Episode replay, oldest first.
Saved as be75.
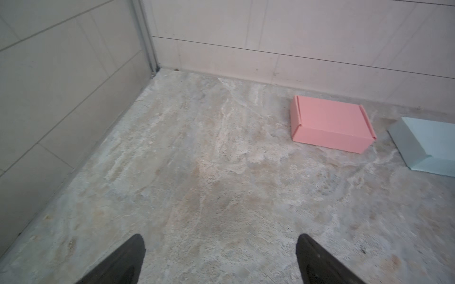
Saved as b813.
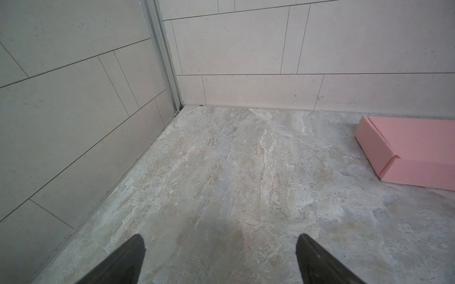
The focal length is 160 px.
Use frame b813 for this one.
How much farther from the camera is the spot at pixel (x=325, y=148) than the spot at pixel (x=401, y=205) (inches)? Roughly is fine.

3

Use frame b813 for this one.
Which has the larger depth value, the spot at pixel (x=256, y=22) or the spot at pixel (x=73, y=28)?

spot at pixel (x=256, y=22)

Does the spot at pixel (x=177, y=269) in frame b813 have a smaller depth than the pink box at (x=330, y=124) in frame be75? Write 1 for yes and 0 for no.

1

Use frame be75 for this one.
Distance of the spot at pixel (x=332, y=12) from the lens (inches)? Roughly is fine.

14

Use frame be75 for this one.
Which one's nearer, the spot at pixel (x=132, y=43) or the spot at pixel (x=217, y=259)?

spot at pixel (x=217, y=259)

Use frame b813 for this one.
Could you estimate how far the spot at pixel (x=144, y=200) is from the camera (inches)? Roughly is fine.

10

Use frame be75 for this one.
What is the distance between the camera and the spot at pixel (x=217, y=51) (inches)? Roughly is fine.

19

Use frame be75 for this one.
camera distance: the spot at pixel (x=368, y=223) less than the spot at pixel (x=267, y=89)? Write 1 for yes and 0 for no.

1

